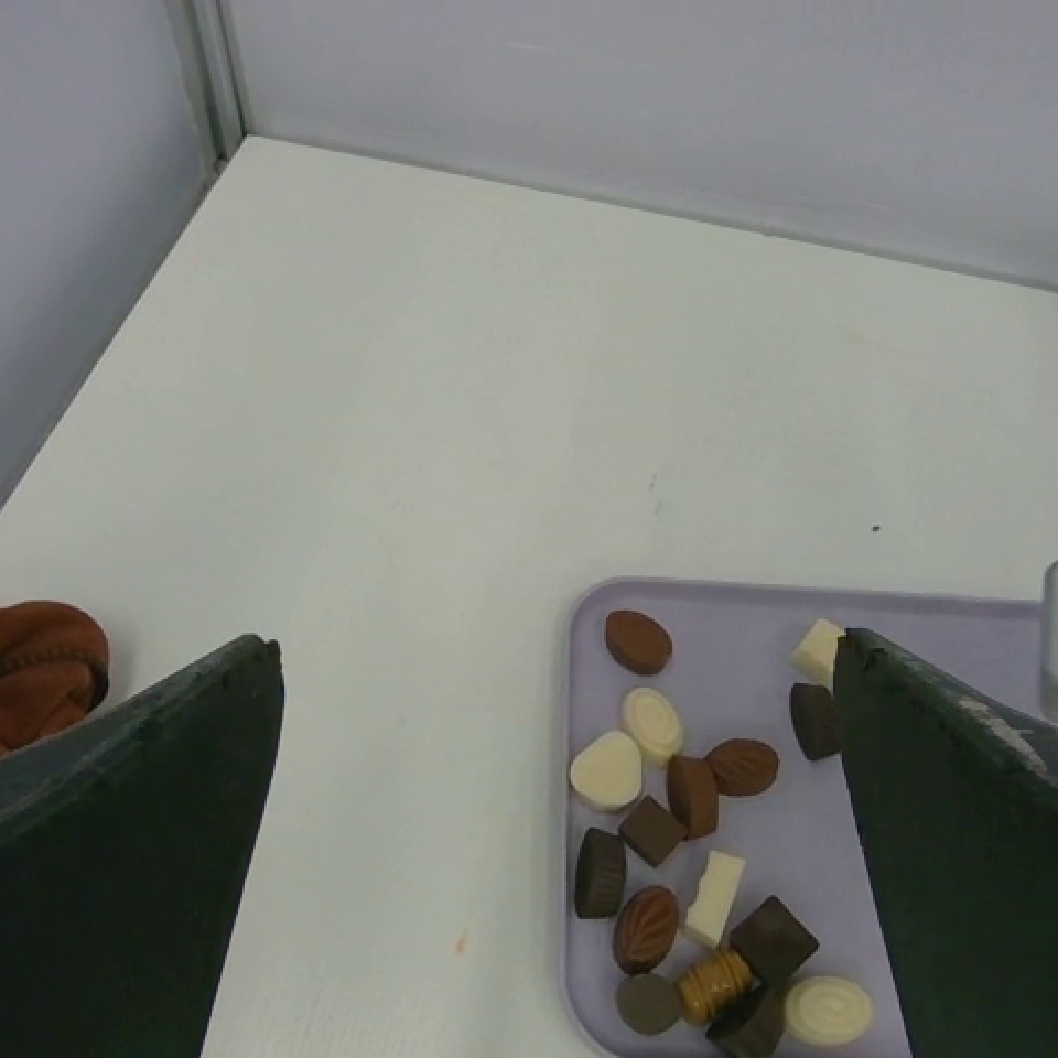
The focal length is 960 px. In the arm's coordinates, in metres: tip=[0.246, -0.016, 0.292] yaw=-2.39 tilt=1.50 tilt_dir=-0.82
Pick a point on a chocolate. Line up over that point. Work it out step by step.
Chocolate: pixel (602, 849)
Where the gripper would land: (503, 988)
Error right in the picture ≈ 0.039 m
Error up in the picture ≈ 0.050 m
Picture right, in the arm's axes = (cos(yaw), sin(yaw)) = (cos(-2.39), sin(-2.39)) = (-0.731, -0.683)
Picture up, in the arm's axes = (-sin(yaw), cos(yaw)) = (0.683, -0.731)
Move = error right × picture right + error up × picture up = 0.039 × (-0.731, -0.683) + 0.050 × (0.683, -0.731) = (0.006, -0.063) m
Target = tip + move = (0.246, -0.016) + (0.006, -0.063) = (0.252, -0.079) m
Length of the move = √(0.006² + (-0.063)²) = 0.063 m
Lined up to begin with (within 0.02 m)? 0.063 ≥ 0.02, so no
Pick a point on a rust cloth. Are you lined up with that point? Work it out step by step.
Rust cloth: pixel (5, 684)
Where the gripper would land: (503, 988)
Error right in the picture ≈ -0.205 m
Error up in the picture ≈ 0.100 m
Picture right, in the arm's axes = (cos(yaw), sin(yaw)) = (cos(-2.39), sin(-2.39)) = (-0.731, -0.683)
Picture up, in the arm's axes = (-sin(yaw), cos(yaw)) = (0.683, -0.731)
Move = error right × picture right + error up × picture up = -0.205 × (-0.731, -0.683) + 0.100 × (0.683, -0.731) = (0.218, 0.067) m
Target = tip + move = (0.246, -0.016) + (0.218, 0.067) = (0.464, 0.051) m
Length of the move = √(0.218² + 0.067²) = 0.228 m
Lined up (within 0.02 m)? 0.228 ≥ 0.02, so no
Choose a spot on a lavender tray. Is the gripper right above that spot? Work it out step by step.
Lavender tray: pixel (737, 627)
Where the gripper would land: (503, 988)
Error right in the picture ≈ 0.112 m
Error up in the picture ≈ 0.169 m
Picture right, in the arm's axes = (cos(yaw), sin(yaw)) = (cos(-2.39), sin(-2.39)) = (-0.731, -0.683)
Picture up, in the arm's axes = (-sin(yaw), cos(yaw)) = (0.683, -0.731)
Move = error right × picture right + error up × picture up = 0.112 × (-0.731, -0.683) + 0.169 × (0.683, -0.731) = (0.034, -0.200) m
Target = tip + move = (0.246, -0.016) + (0.034, -0.200) = (0.280, -0.216) m
Length of the move = √(0.034² + (-0.200)²) = 0.203 m
Lined up (within 0.02 m)? 0.203 ≥ 0.02, so no
